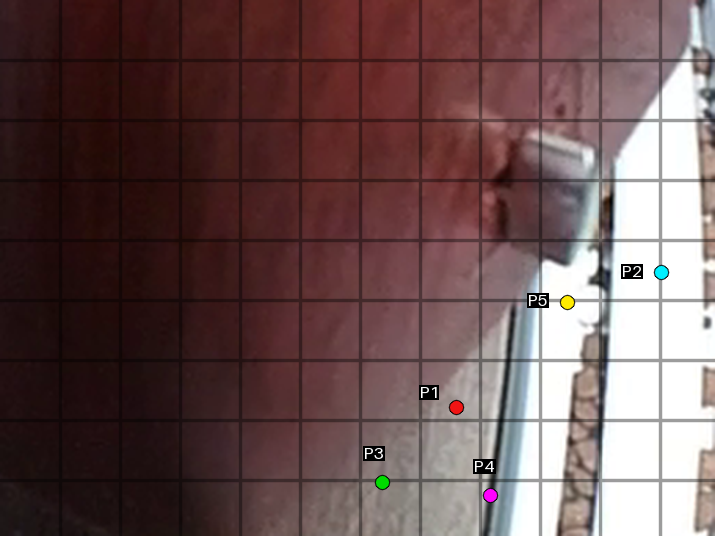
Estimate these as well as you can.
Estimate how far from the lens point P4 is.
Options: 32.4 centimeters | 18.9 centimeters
18.9 centimeters
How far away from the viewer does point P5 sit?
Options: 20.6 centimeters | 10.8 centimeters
20.6 centimeters
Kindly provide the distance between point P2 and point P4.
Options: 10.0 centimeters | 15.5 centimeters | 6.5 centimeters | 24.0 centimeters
6.5 centimeters
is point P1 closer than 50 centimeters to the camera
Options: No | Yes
Yes
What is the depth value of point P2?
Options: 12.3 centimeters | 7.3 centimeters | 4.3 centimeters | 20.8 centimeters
20.8 centimeters
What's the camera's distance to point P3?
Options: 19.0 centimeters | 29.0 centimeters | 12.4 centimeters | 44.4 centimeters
19.0 centimeters
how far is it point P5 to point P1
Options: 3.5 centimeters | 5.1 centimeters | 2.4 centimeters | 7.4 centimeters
3.5 centimeters
